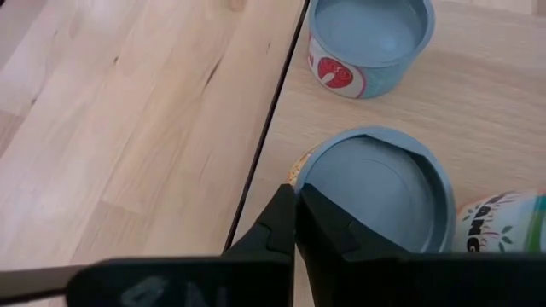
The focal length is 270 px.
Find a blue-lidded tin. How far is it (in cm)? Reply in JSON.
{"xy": [370, 34], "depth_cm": 15.3}
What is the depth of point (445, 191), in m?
0.102
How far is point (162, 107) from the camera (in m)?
0.217
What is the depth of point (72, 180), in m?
0.205
